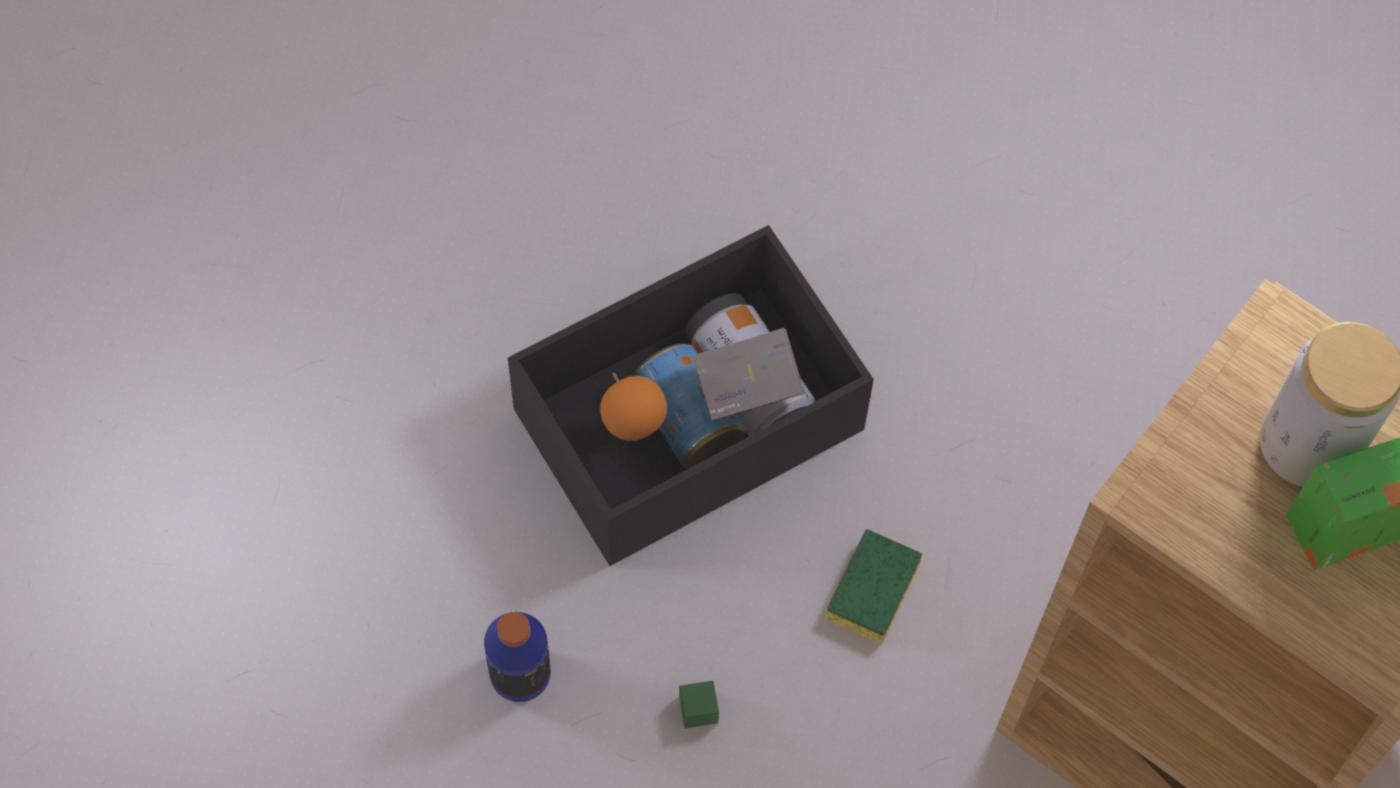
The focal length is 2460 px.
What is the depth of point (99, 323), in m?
2.559
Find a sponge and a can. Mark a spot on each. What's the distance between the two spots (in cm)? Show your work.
Sponge: at (873, 586), depth ≈ 241.7 cm
Can: at (688, 407), depth ≈ 244.6 cm
Gap in the image plane ≈ 25.3 cm
Depth gap = 244.6 − 241.7 = 2.9 cm
Straight-line distance = √(gap in the image plane² + depth gap²) = √(25.3² + 2.9²) = 25.5 cm
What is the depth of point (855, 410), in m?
2.460
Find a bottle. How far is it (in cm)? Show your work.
Position in the image: (517, 656)
Edges: (486, 660), (548, 653)
Size in the image = √((548 − 486)² + (660 − 653)²) = 62 px
Physical size ≈ 5.9 cm
Distance = focal length × physical size ÷ size in the image = 2460 × 5.9 ÷ 62 = 234.1 cm
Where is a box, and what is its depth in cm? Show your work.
Position in the image: (748, 374)
Edges: (702, 388), (794, 360)
Size in the image = √((794 − 702)² + (388 − 360)²) = 96 px
Physical size ≈ 9.4 cm
Distance = focal length × physical size ÷ size in the image = 2460 × 9.4 ÷ 96 = 240.9 cm
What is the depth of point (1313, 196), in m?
2.651
